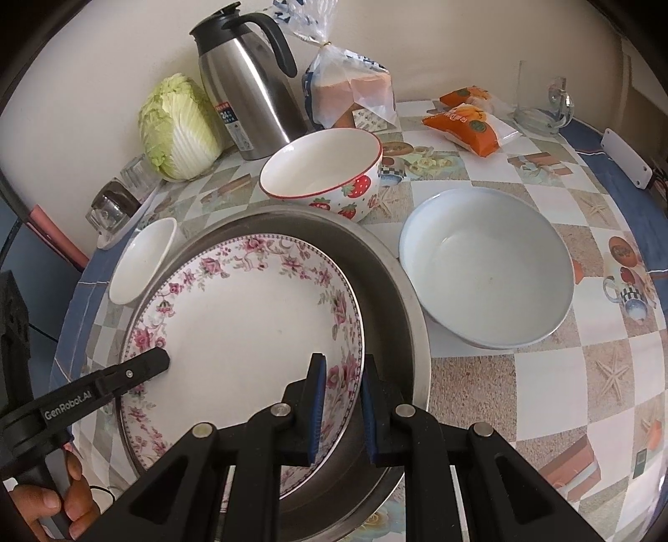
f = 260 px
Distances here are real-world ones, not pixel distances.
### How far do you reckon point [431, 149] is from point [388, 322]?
26.0 cm

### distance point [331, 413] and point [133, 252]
30.4 cm

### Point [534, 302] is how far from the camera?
13.1 cm

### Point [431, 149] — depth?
26.8 cm

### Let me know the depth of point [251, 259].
18.1 cm

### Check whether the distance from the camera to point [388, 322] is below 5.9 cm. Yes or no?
No

